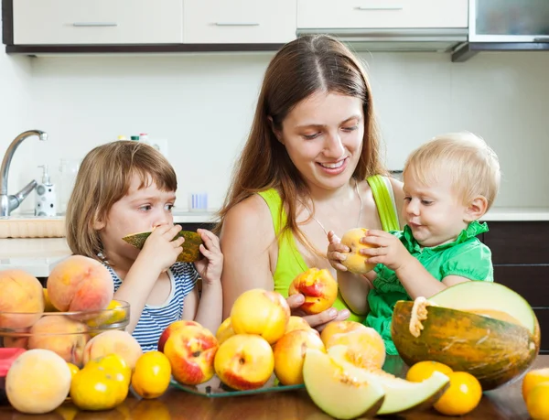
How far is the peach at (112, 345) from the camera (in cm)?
81.2
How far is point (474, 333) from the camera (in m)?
0.793
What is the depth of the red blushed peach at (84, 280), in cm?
82.9
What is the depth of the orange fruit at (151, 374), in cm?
78.7
